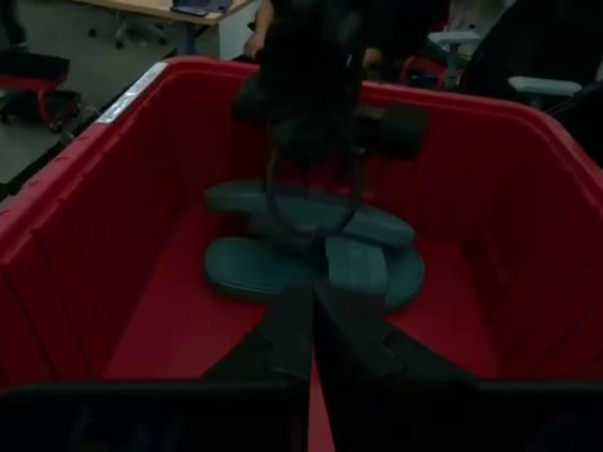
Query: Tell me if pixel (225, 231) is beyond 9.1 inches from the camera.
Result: yes
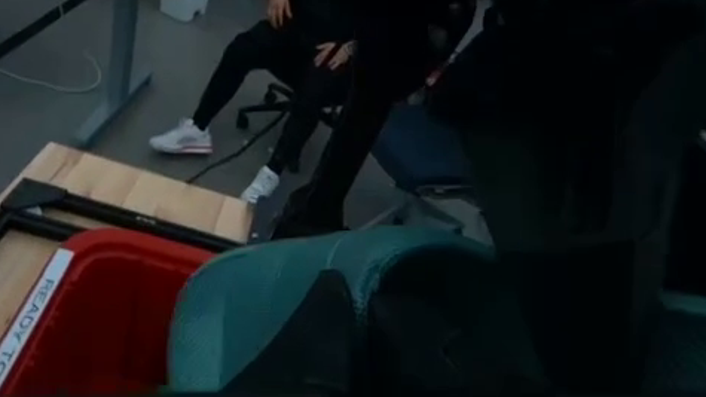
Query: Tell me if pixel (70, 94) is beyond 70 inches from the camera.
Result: yes
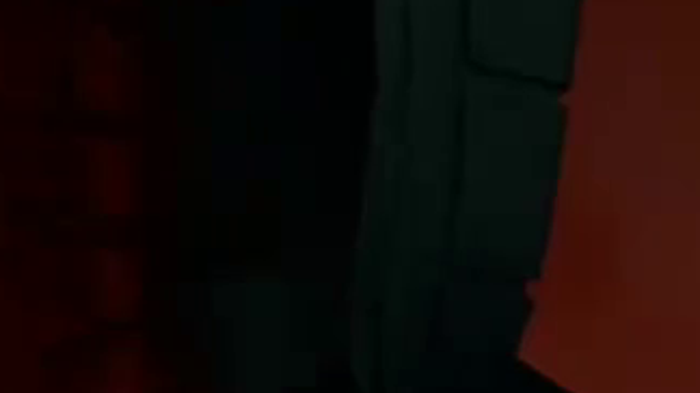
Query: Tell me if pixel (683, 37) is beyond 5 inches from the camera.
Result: yes
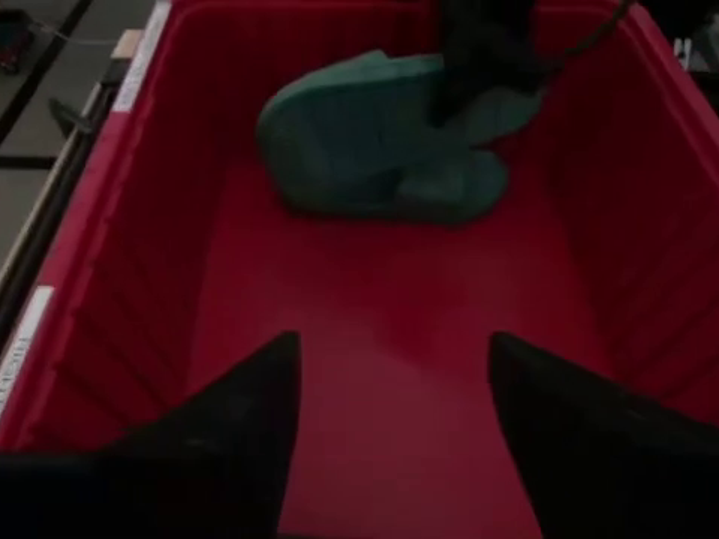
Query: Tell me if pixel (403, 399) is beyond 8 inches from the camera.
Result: yes
